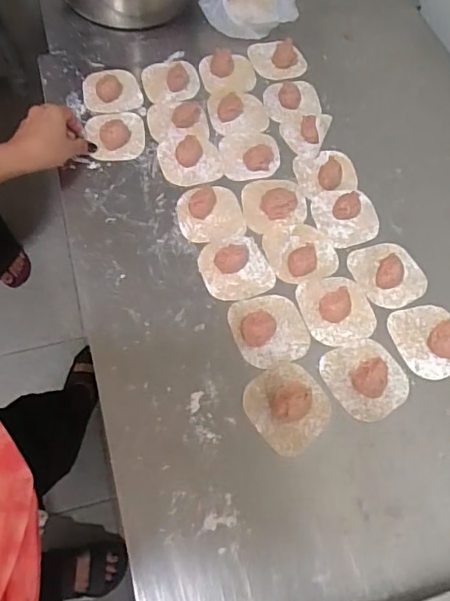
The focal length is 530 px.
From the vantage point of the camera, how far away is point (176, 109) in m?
0.685

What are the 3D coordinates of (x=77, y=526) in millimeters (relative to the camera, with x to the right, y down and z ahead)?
(-328, 493, 1192)

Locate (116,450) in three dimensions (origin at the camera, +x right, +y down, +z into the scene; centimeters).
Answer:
(-10.3, 13.9, 50.3)

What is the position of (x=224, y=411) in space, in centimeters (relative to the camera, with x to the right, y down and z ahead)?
(-0.2, 10.7, 52.9)

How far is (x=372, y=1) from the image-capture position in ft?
2.764

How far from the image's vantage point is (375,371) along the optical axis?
544mm

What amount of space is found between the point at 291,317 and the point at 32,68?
1417 millimetres

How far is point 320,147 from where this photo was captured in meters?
0.683

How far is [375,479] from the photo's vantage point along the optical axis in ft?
1.717

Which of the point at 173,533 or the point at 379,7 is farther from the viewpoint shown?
the point at 379,7

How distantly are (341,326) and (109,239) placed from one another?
27.7 centimetres

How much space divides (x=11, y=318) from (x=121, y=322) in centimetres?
90.1

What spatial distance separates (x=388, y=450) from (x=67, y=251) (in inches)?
44.57

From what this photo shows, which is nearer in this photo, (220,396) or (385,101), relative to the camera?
(220,396)

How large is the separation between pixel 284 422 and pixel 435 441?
147mm

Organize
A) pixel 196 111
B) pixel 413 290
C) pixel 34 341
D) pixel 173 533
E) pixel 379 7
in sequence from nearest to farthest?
1. pixel 173 533
2. pixel 413 290
3. pixel 196 111
4. pixel 379 7
5. pixel 34 341

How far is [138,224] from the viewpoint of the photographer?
23.94 inches

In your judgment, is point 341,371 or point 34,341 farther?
point 34,341

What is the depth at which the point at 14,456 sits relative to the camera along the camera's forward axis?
38.7cm

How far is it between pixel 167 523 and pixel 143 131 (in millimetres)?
463

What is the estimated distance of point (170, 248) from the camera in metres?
0.602

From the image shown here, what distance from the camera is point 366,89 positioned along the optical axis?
0.723m

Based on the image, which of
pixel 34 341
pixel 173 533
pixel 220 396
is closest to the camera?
pixel 173 533
